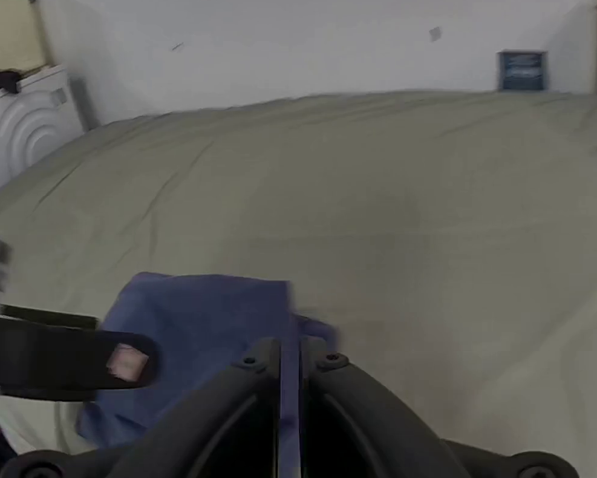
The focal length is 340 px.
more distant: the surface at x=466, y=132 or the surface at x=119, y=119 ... the surface at x=119, y=119
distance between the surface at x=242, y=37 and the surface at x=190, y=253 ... 990 millimeters
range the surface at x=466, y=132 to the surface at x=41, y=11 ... 2012 millimeters
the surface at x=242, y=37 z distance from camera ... 1105 millimeters
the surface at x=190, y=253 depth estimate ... 470 millimeters
